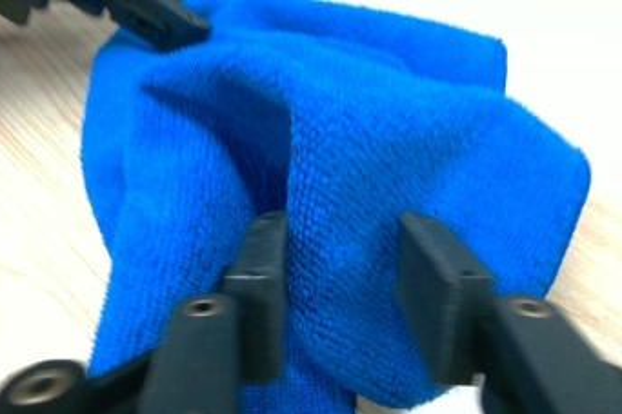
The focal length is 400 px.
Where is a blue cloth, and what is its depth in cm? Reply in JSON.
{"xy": [333, 115], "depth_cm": 9.6}
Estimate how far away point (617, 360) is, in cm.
12.3
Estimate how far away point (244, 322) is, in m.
0.07
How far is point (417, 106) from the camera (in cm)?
10.3
